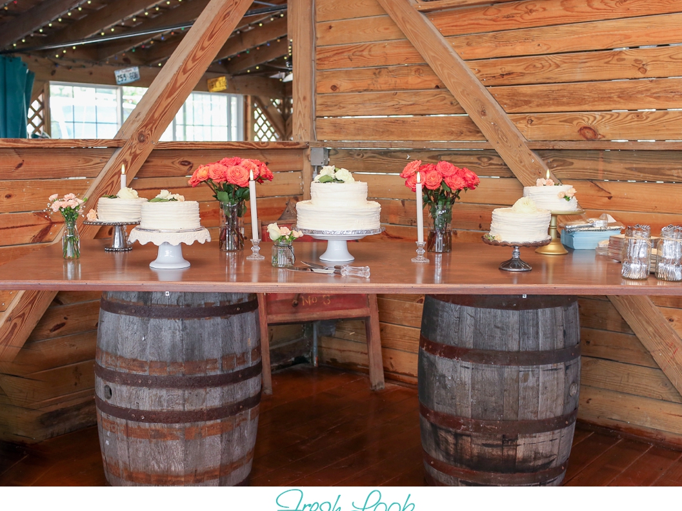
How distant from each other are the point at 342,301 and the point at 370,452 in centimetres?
103

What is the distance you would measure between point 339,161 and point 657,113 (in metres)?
1.73

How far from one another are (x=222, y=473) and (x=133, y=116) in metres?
1.73

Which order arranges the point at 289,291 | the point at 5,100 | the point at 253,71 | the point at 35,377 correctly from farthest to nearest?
the point at 253,71 > the point at 5,100 > the point at 35,377 > the point at 289,291

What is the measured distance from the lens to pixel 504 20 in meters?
3.55

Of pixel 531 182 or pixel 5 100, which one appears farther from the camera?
pixel 5 100

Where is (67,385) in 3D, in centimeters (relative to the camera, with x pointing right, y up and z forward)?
(-124, -59, 340)

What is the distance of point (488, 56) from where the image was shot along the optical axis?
3.62m

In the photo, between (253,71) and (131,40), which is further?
(253,71)

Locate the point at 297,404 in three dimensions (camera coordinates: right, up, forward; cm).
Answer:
(-22, -75, 377)

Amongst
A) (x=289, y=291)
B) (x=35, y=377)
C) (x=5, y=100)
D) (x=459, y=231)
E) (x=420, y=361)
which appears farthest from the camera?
(x=5, y=100)

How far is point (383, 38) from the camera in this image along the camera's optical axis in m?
3.97

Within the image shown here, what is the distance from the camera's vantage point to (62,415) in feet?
11.1

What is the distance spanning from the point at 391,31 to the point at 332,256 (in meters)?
1.71

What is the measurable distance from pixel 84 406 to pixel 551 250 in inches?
86.7

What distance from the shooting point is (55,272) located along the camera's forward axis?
2484 mm

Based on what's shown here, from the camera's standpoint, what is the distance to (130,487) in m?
2.52

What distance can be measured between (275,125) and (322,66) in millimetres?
7522

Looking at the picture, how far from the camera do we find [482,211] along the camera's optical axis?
12.4 ft

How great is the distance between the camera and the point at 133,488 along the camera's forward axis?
2467 mm

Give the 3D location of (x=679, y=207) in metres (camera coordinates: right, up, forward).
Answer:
(1.44, 0.20, 3.19)

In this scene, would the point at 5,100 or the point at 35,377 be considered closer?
the point at 35,377

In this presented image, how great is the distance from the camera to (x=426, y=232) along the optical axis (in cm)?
397
